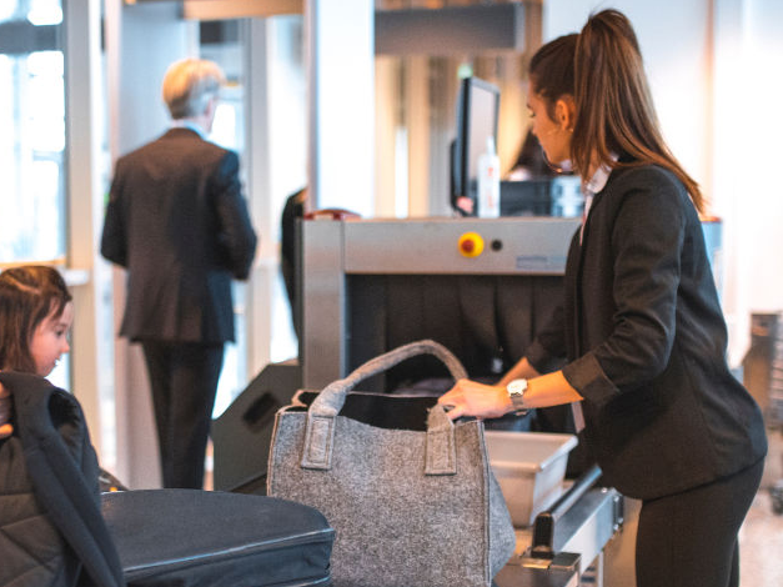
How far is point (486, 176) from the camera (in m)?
3.488
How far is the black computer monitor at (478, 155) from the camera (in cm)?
361.1
